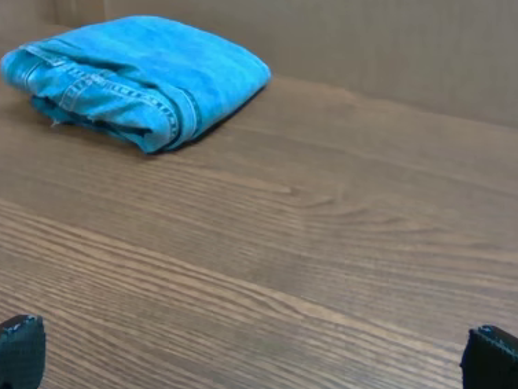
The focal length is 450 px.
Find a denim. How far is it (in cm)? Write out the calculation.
Pixel: (136, 76)
Edge pixels: (28, 42), (233, 111)
Size in the image = √((233 - 28)² + (111 - 42)²) = 216 px
Real size ≈ 21.4 cm
Depth = focal length × real size / size in the image = 450 × 21.4 / 216 = 44.6 cm
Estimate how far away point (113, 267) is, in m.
0.314
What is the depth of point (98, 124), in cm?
43.6
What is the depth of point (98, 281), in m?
0.302
